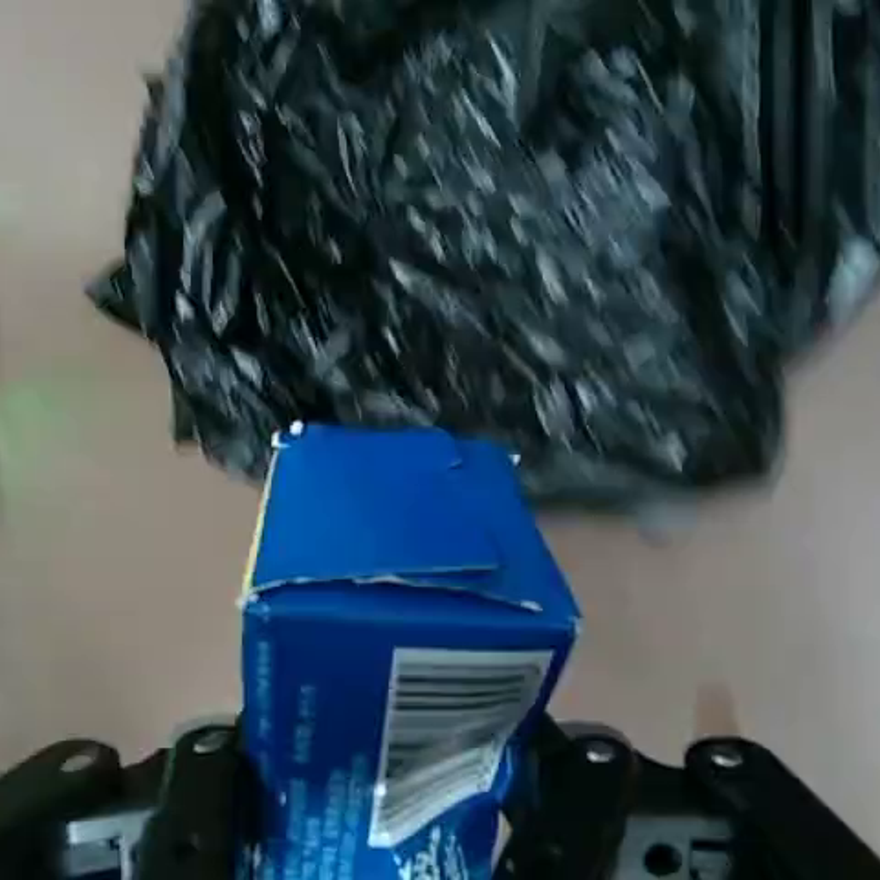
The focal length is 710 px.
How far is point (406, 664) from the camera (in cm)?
9.3
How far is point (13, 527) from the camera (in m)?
0.565
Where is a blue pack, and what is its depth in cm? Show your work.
Position in the image: (409, 613)
Edge pixels: (242, 652), (567, 652)
Apparent size = 567 - 242 = 325 px
True size ≈ 4.3 cm
Depth = focal length * true size / apparent size = 710 * 4.3 / 325 = 9.4 cm
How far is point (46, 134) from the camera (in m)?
0.451
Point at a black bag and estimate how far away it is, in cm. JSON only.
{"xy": [556, 230], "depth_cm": 33.9}
